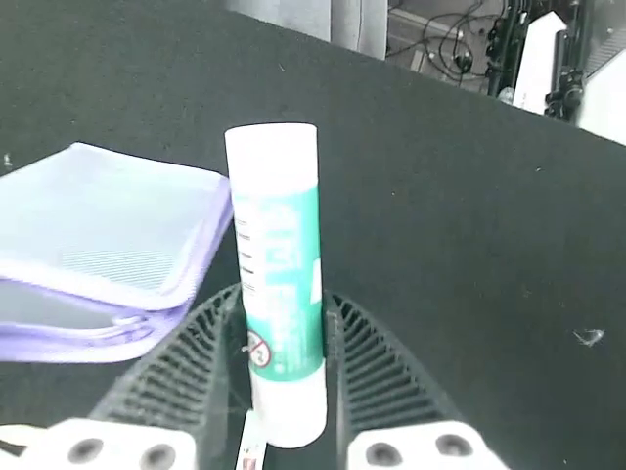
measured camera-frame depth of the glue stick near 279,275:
11.5 cm.
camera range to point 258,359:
12.4 cm.
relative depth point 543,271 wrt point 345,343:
23.5 cm.
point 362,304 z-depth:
33.1 cm.
